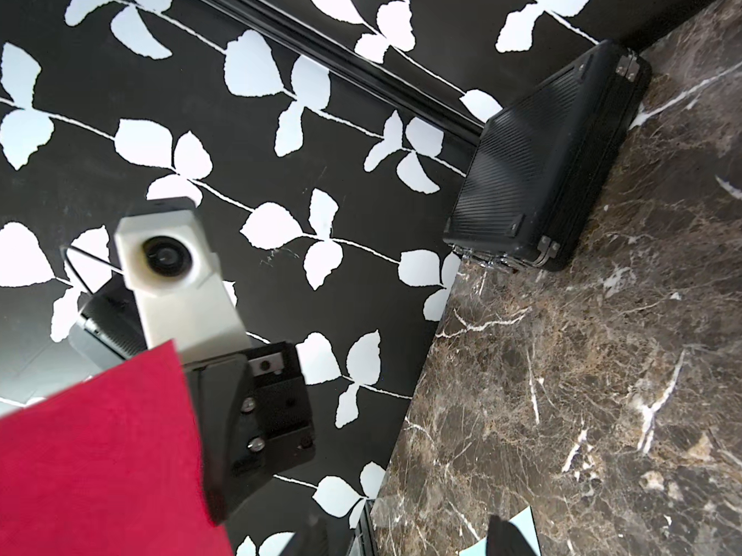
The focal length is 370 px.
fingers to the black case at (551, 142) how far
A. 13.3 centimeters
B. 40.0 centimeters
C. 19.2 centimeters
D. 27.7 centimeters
B

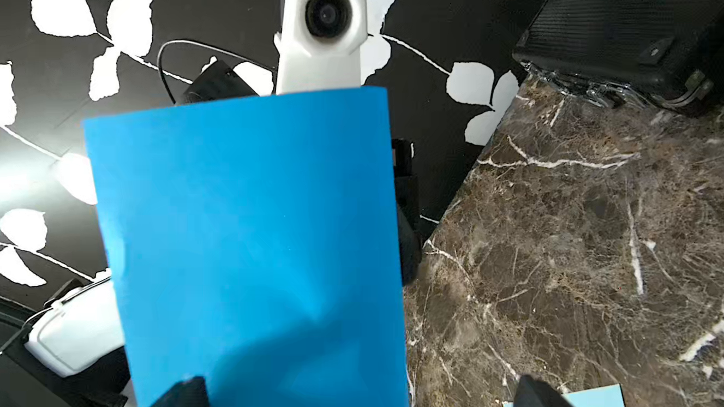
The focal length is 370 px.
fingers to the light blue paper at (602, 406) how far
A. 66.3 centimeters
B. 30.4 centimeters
B

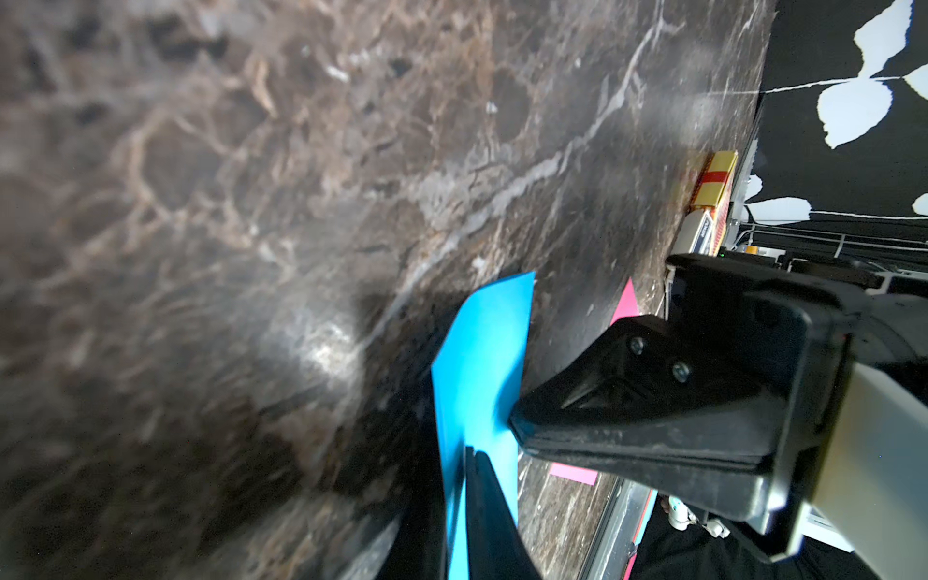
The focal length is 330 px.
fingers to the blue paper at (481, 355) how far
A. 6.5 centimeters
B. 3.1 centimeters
B

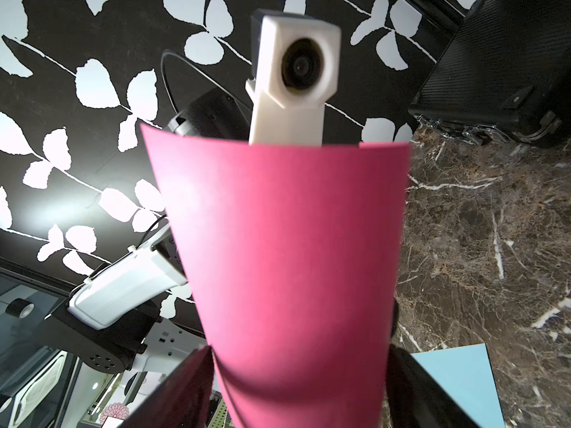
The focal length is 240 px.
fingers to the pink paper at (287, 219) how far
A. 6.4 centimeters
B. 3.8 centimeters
A

